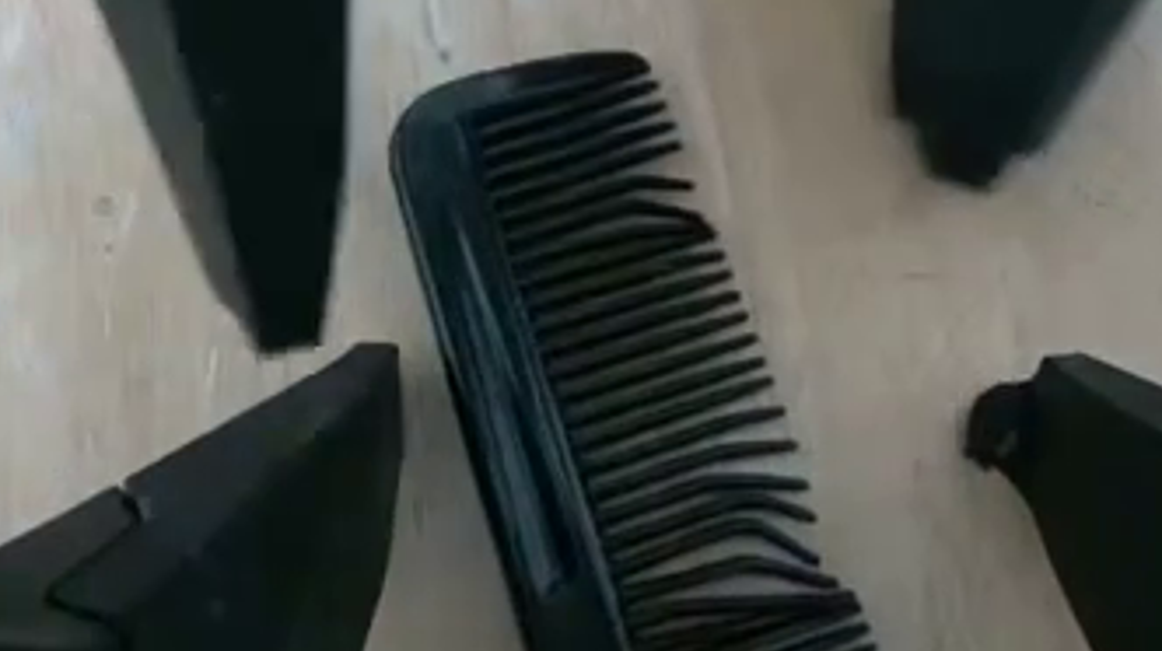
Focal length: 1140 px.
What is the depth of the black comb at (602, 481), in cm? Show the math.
Physical size ≈ 3.0 cm
Edges: (493, 518), (785, 420)
Size in the image = √((785 − 493)² + (518 − 420)²) = 308 px
Depth = focal length × physical size / size in the image = 1140 × 3.0 / 308 = 11.1 cm
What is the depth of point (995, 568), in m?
0.11
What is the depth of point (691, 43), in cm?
12.3
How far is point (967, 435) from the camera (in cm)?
11.1
